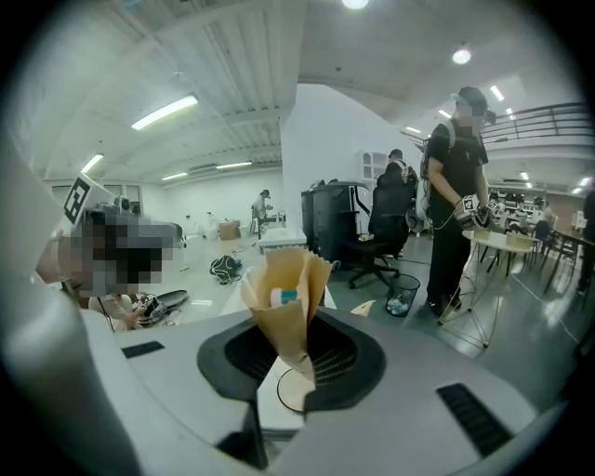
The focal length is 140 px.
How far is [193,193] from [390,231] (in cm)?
639.9

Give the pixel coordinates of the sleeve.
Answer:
[284,308]

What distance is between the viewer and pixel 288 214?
213.0cm

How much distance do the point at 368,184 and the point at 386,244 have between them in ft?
6.609

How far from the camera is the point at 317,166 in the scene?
2468 mm

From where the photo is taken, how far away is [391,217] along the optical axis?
0.985m

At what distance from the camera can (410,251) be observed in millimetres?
2080

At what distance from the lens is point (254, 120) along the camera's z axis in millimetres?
2143

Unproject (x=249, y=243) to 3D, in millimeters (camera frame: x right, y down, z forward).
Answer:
(-1517, 241, 4494)

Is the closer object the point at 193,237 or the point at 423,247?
the point at 423,247

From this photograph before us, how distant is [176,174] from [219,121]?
324.2 cm

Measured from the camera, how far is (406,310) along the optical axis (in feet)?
2.770

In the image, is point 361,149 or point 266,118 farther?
point 361,149

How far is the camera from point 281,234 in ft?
5.425

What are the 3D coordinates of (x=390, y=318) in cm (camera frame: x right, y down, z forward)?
(72.6, 63.8, 87.6)

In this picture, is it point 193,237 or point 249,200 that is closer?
point 193,237

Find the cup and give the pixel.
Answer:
(295, 390)

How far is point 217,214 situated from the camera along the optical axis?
5.118 meters

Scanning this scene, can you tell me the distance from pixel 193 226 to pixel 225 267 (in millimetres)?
4161
